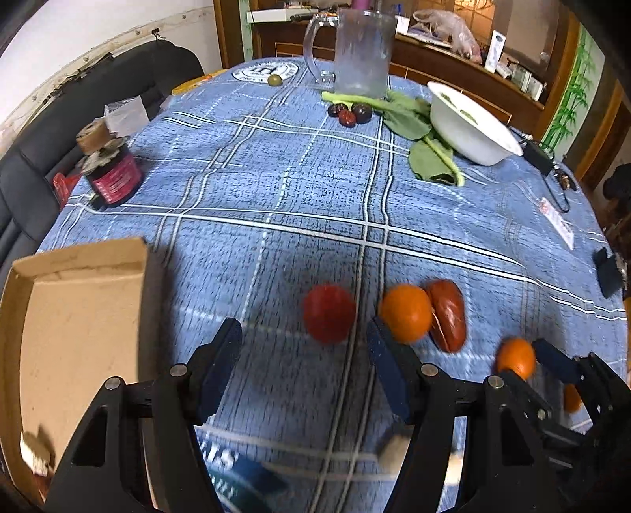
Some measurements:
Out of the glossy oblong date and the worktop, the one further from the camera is the worktop.
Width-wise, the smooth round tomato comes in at 0.028 m.
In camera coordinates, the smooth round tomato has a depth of 0.123 m.
